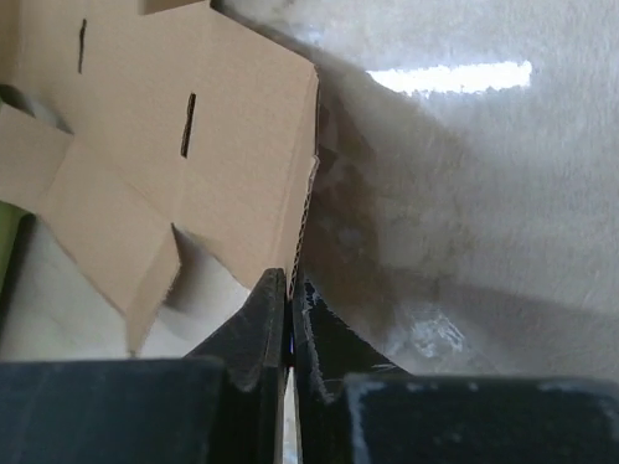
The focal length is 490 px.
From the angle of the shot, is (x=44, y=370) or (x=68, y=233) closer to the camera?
(x=44, y=370)

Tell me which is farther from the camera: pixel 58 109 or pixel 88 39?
pixel 58 109

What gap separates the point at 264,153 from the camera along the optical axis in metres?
0.181

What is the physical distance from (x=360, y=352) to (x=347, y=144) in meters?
0.093

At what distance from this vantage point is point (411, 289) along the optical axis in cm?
15.9

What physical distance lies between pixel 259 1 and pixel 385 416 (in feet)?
0.579

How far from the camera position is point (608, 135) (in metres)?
0.117

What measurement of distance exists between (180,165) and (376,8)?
0.110 meters

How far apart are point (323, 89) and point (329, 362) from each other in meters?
0.112

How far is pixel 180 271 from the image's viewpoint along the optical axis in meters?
0.237

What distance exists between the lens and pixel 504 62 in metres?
0.129

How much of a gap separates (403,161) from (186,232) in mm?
111

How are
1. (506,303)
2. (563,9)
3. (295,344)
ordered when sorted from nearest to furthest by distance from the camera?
(295,344) < (563,9) < (506,303)

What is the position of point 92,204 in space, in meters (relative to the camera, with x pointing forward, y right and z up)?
(0.261, -0.118, 0.015)

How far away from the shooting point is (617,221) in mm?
119

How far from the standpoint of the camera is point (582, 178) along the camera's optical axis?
123 mm

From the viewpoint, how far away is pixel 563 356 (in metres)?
0.133

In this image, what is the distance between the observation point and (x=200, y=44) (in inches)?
7.63

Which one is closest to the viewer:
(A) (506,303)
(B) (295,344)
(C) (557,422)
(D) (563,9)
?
(C) (557,422)

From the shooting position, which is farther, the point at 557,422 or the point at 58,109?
the point at 58,109

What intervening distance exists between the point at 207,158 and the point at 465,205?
109 mm

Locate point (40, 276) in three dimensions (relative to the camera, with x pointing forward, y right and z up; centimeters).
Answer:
(34.8, -19.6, -3.2)

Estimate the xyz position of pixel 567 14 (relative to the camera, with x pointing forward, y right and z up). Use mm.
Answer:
(118, 63, 53)
